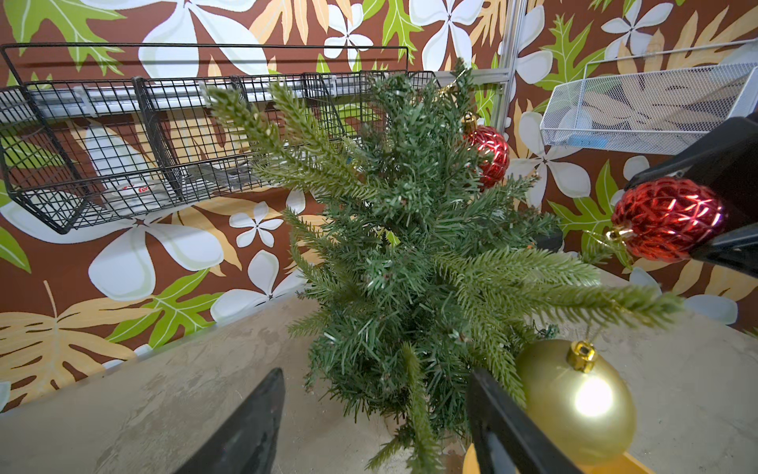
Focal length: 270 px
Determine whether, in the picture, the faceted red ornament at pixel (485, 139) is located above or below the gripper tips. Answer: In the picture, the faceted red ornament at pixel (485, 139) is above the gripper tips.
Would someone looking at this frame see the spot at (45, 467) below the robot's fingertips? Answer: Yep.
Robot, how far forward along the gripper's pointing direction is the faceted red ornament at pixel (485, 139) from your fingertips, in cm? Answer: 15.9 cm in the pointing direction.
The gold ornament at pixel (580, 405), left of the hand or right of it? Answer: That's right.
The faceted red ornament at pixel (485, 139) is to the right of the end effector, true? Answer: Yep.
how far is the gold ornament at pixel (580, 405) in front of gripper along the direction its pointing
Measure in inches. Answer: Estimated 0.7 in.
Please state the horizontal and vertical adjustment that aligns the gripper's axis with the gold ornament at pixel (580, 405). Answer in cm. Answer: Aligning the claw with the gold ornament at pixel (580, 405) in the gripper frame takes 9.8 cm to the right and 3.9 cm down.
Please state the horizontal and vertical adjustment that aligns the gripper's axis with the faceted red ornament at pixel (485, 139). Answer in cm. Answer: You'd move 8.7 cm to the right and 5.6 cm up.
